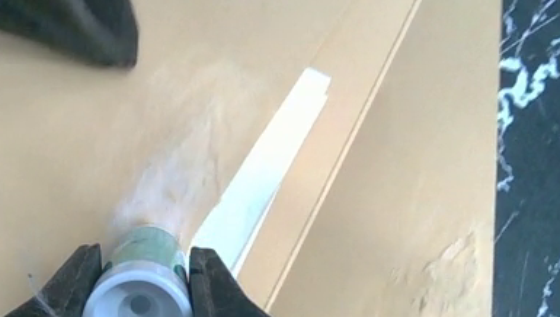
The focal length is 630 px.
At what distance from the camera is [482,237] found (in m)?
0.20

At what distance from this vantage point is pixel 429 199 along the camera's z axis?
0.634ft

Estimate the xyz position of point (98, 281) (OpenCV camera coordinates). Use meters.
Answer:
(-0.034, 0.023, 0.114)

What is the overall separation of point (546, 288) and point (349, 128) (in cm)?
7.6

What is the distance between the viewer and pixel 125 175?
0.573 ft

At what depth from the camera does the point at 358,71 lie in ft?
0.63

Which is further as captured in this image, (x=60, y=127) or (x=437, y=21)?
(x=437, y=21)

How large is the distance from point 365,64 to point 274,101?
29 millimetres

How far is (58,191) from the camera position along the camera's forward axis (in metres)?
0.17

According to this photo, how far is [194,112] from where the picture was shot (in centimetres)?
18.0

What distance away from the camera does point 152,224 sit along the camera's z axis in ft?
0.57

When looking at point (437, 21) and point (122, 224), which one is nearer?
point (122, 224)

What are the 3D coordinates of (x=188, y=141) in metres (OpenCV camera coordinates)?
(-0.027, -0.005, 0.179)

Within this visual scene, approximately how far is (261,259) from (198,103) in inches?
1.89

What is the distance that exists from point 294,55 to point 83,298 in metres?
0.11

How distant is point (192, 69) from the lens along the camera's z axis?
0.18m

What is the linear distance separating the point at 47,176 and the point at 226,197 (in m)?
0.05

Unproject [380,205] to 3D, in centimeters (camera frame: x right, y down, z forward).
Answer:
(2.8, 1.4, 19.0)

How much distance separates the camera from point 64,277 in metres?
0.11

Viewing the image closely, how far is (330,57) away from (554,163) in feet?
0.25

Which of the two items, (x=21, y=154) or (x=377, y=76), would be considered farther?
(x=377, y=76)
